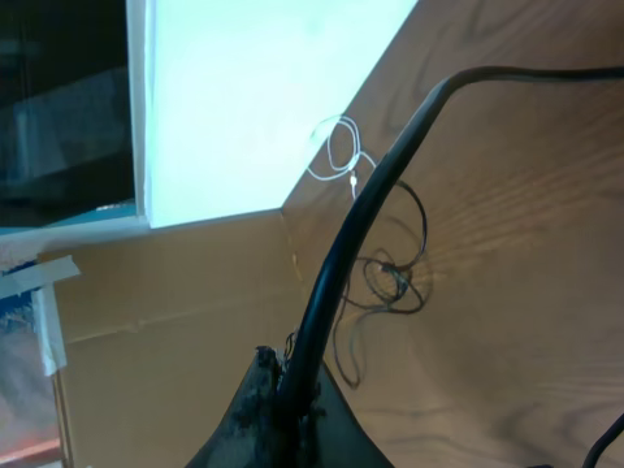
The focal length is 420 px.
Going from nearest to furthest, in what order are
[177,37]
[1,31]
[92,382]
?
[177,37]
[1,31]
[92,382]

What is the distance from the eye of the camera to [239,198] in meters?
1.02

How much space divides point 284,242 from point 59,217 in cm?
55.4

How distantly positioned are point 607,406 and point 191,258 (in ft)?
2.73

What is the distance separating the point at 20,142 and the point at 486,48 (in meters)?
0.80

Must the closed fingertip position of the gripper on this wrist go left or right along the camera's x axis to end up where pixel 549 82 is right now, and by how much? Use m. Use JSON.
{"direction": "right", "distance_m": 0.249}

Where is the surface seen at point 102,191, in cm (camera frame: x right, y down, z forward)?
(-47.6, -9.6, 91.9)

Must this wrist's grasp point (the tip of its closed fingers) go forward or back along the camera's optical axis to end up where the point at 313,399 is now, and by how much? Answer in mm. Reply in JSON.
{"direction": "back", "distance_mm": 22}

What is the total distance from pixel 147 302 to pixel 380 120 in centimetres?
64.6

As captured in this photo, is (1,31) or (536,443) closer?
(536,443)

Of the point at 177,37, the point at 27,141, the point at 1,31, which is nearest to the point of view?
the point at 177,37

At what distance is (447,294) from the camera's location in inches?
24.92

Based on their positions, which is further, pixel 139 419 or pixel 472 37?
pixel 139 419

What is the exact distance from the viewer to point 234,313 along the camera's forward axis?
3.296ft

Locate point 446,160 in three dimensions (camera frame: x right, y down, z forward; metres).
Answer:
(0.182, -0.100, 0.589)

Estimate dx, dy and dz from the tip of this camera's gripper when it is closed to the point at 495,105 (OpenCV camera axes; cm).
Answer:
(22.1, -18.4, 41.2)

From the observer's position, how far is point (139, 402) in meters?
0.87

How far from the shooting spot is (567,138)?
1.448ft

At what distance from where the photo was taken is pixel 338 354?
99.3 centimetres

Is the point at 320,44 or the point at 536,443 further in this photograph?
the point at 320,44

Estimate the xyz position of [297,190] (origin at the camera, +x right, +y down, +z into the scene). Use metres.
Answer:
(-0.039, -0.108, 1.044)

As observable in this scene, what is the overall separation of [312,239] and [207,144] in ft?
1.18

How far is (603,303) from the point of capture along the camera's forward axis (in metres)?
0.44

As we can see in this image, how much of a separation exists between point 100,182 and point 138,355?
389mm

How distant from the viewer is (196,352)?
3.089 ft

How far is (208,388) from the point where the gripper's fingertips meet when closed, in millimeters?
913

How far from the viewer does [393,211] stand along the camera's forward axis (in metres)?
0.71
